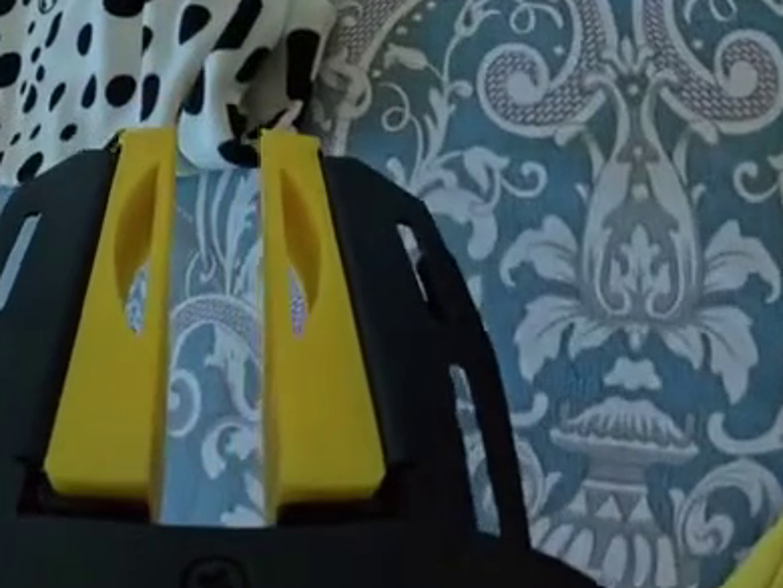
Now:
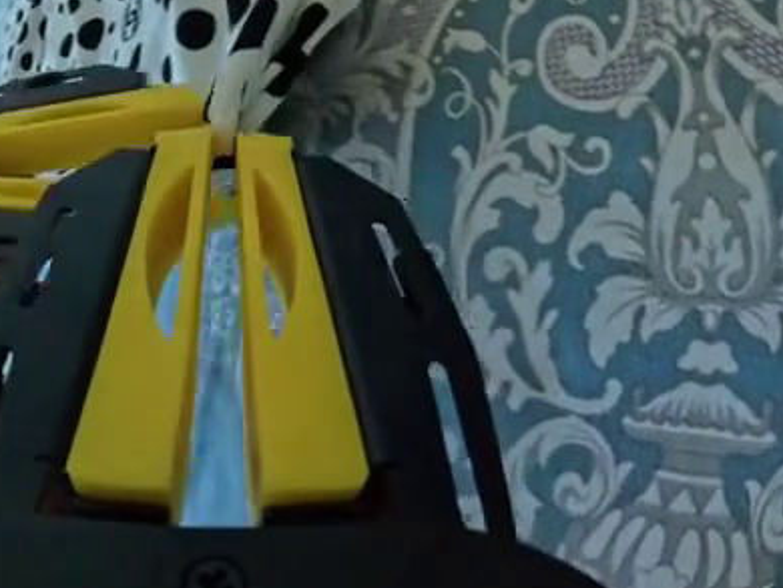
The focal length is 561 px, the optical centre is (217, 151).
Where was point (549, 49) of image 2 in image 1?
[490, 73]
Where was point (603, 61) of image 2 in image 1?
[543, 89]
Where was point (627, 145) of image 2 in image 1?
[562, 171]
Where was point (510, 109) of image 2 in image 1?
[448, 128]
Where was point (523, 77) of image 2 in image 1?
[462, 98]
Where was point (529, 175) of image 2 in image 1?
[463, 193]
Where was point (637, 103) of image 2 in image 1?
[574, 132]
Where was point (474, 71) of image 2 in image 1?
[414, 88]
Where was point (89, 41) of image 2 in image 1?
out of view
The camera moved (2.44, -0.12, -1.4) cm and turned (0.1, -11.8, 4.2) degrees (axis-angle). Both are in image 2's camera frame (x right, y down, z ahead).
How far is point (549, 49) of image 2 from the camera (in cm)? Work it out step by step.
Same point in image 1: (490, 73)
Lens distortion: too large to triangulate
Estimated depth: about 24.5 cm
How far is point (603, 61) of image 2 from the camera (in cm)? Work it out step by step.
Same point in image 1: (543, 89)
Lens distortion: too large to triangulate
Estimated depth: about 22.2 cm
